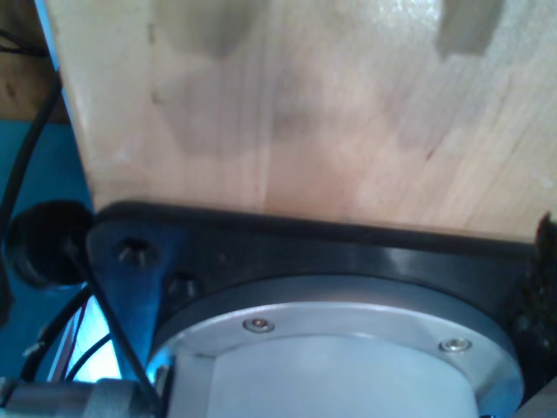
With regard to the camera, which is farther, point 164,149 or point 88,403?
point 88,403

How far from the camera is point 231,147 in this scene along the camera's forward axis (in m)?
0.115

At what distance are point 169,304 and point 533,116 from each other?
0.337 feet

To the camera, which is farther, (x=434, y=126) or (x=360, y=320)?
(x=360, y=320)

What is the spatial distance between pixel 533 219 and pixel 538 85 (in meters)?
0.039

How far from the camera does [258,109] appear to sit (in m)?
0.107

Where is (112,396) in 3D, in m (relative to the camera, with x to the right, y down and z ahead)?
(-0.046, 0.052, 0.150)

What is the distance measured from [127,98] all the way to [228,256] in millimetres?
47

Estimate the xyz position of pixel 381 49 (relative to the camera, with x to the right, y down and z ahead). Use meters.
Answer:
(0.019, -0.029, 0.096)

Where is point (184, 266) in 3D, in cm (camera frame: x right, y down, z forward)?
(-2.4, 1.4, 13.8)

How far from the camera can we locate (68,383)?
6.15 inches

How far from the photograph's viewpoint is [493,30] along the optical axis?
0.301ft

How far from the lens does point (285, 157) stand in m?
0.116

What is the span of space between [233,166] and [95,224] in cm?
3.8

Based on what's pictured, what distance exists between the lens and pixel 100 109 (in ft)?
0.361

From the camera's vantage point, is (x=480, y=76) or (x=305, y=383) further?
(x=305, y=383)

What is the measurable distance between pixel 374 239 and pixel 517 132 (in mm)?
40

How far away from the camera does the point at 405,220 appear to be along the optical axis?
0.423 ft

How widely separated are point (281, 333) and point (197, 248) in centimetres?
3.3

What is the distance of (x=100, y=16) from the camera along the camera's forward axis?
9.5 centimetres

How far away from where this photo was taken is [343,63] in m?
0.098
